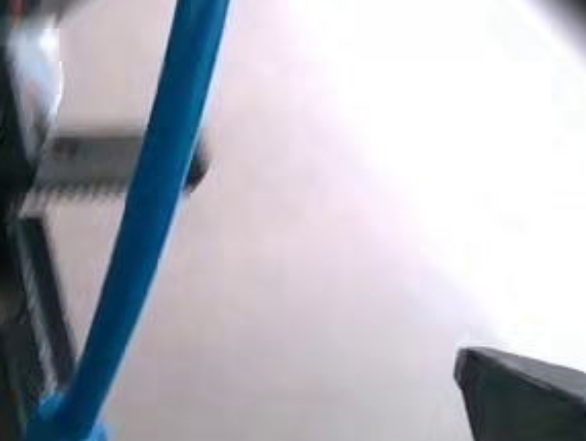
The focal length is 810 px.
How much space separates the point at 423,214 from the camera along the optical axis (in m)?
0.312

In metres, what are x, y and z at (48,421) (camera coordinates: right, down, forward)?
(-0.028, 0.023, 0.090)

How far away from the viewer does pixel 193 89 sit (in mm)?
76

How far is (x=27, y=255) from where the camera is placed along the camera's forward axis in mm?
144

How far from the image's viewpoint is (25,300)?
13.7 centimetres

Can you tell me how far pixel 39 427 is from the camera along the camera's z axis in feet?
0.301

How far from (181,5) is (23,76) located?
0.283 feet

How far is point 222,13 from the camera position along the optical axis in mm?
75

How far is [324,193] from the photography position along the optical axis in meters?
0.302

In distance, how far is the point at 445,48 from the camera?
1.362 ft

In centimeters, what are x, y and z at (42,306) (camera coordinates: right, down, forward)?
(-4.4, 1.5, 13.7)

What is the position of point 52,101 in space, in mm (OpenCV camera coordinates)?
(-49, -24, 162)

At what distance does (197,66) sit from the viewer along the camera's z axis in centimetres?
7.5
